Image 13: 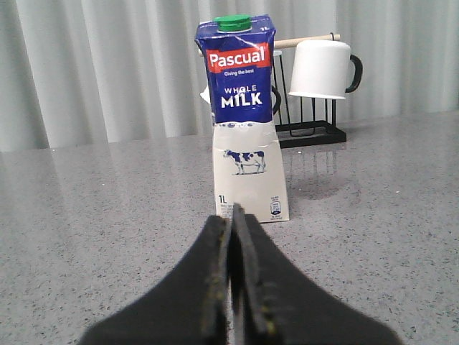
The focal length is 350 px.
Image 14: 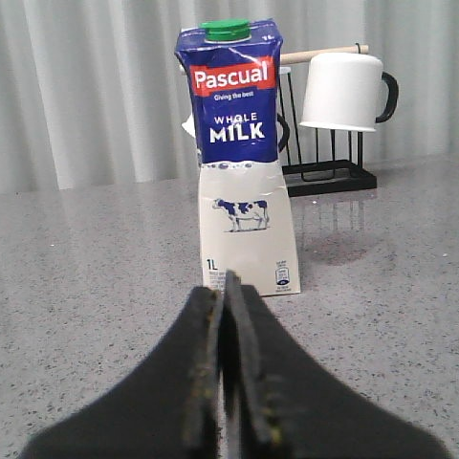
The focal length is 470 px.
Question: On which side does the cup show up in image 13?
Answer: right

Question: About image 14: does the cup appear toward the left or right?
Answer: right

